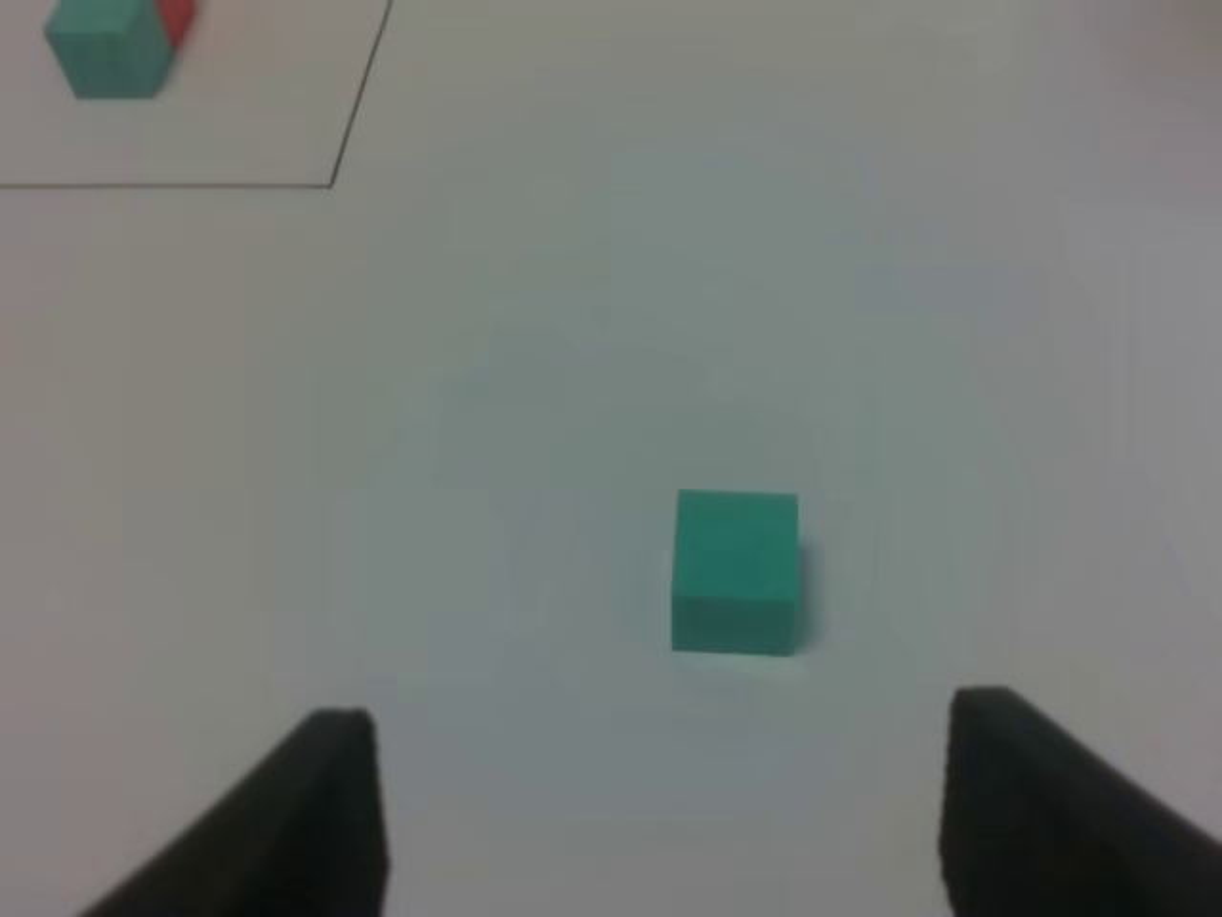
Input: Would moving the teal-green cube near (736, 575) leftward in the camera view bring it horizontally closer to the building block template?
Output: yes
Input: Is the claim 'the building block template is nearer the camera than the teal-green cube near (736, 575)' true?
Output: no
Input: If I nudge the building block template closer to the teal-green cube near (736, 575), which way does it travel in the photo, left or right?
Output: right
